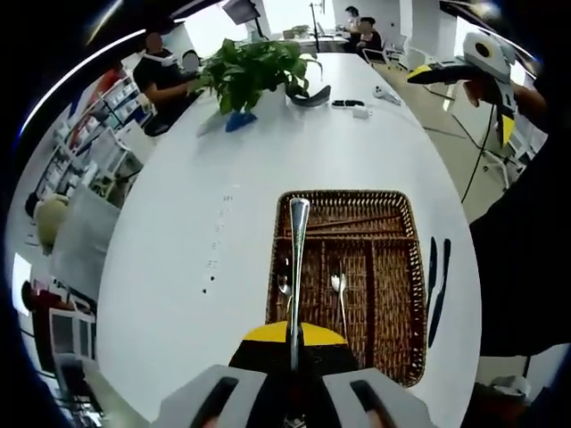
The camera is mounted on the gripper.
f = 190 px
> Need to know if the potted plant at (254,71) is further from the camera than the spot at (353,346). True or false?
true
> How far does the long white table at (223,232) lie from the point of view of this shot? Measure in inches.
15.8 inches.
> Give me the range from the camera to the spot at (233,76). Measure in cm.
About 36.0 centimetres.
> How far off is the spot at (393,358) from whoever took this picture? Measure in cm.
About 23.9 centimetres from the camera.
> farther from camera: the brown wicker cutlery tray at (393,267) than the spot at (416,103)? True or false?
false
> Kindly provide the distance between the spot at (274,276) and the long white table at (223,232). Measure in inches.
The distance is about 7.0 inches.
